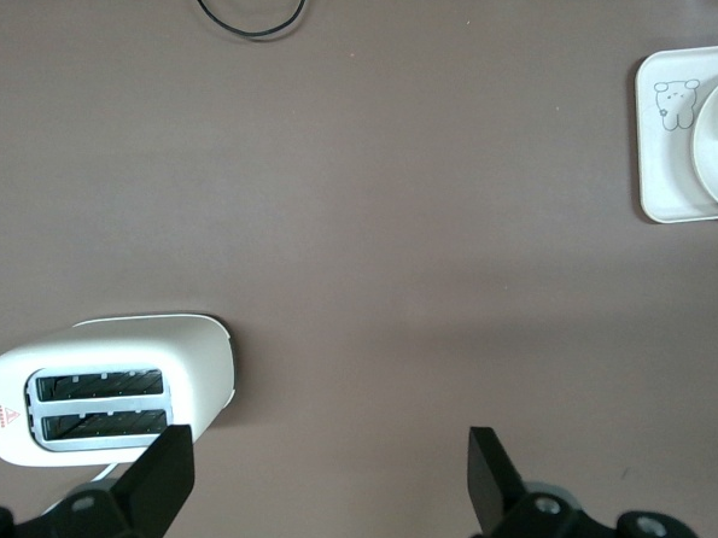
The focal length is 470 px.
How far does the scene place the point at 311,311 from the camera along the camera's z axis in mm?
625

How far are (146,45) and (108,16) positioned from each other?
60mm

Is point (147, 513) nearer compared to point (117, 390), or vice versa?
point (147, 513)

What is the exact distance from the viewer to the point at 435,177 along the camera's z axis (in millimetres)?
618

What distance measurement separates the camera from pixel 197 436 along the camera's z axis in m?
0.493

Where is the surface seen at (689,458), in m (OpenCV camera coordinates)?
(0.463, 0.266, 0.643)

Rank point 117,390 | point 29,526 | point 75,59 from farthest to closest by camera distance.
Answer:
point 75,59 → point 117,390 → point 29,526

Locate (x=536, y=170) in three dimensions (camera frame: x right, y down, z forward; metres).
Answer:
(0.235, -0.130, 0.619)

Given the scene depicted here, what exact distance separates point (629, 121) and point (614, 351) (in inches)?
12.18

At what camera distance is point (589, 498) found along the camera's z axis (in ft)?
2.114

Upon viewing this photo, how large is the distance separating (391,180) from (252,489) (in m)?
0.462

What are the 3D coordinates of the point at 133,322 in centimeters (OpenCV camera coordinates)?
(-28.6, 6.8, 58.9)

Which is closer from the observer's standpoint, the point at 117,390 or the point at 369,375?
the point at 117,390

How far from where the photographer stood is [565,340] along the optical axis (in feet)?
2.073

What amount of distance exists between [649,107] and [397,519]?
0.650 metres

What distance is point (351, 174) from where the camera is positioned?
2.021 feet

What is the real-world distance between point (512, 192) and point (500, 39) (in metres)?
0.199

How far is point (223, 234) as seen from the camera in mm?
618

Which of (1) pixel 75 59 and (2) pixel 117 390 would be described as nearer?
(2) pixel 117 390

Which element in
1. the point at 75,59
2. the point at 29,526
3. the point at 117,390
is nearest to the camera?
the point at 29,526

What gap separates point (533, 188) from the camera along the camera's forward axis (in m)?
0.620

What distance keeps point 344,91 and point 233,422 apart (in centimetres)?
46.7

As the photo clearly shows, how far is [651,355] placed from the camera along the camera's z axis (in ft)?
2.081
